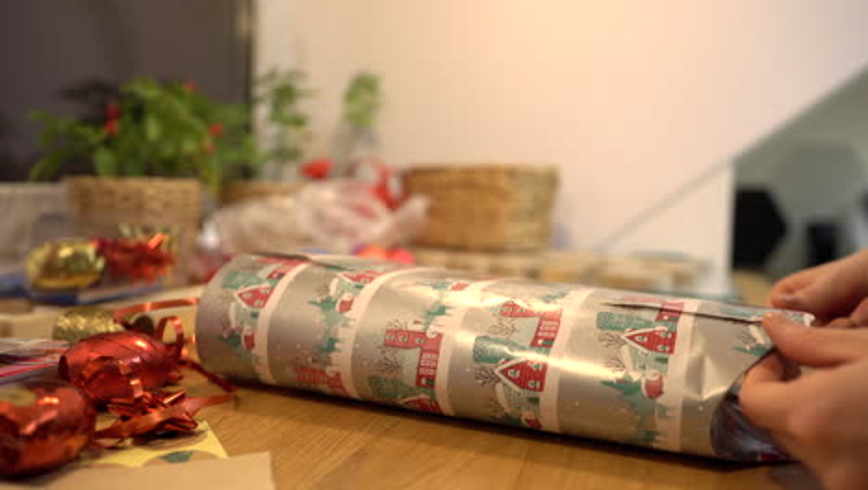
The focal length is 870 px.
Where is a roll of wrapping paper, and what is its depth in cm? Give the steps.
Location: (492, 349)
Endpoints: (203, 310), (737, 383)
Apparent size = √((737 − 203)² + (383 − 310)²) = 539 px
Physical size ≈ 31.6 cm
Depth = focal length × physical size / apparent size = 870 × 31.6 / 539 = 51.0 cm
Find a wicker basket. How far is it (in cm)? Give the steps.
Location: (486, 206)
Endpoints: (407, 190), (551, 208)
Apparent size = √((551 − 407)² + (208 − 190)²) = 145 px
Physical size ≈ 20.6 cm
Depth = focal length × physical size / apparent size = 870 × 20.6 / 145 = 123.6 cm
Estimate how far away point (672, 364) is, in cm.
47.4
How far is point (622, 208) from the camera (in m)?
1.342
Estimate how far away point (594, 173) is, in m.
1.352
